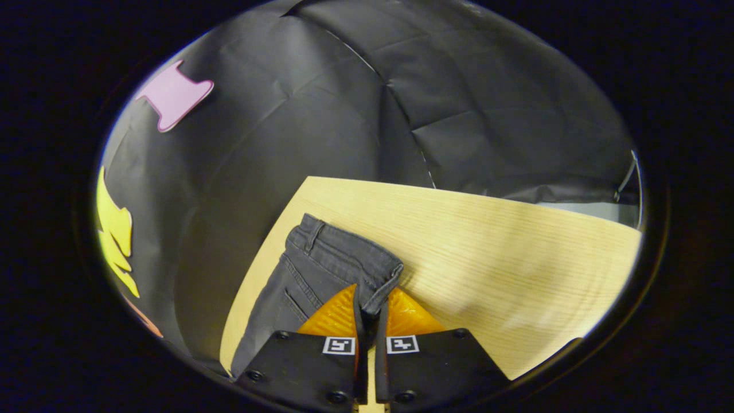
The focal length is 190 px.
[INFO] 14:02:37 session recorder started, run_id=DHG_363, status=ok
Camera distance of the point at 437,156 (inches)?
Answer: Close to 26 inches.
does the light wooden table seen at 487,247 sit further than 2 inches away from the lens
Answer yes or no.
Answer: Yes
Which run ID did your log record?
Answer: The run ID in the log is DHG_363.
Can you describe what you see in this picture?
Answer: A gripper with orange fingers is reaching toward a folded pair of dark jeans on a light wooden surface, with black sheeting behind it.
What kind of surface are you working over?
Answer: A light wooden tabletop
